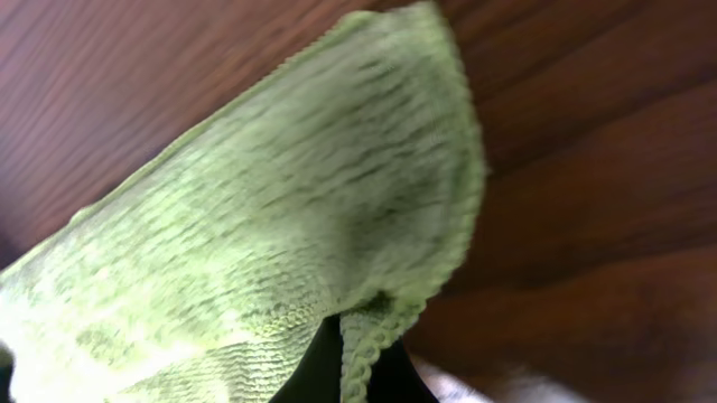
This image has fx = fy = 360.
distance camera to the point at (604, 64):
70 mm
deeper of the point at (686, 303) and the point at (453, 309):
the point at (453, 309)
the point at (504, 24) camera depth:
78 mm
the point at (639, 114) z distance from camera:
69 mm
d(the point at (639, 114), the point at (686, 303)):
37 mm
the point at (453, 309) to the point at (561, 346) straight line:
24 mm
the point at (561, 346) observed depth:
80 mm
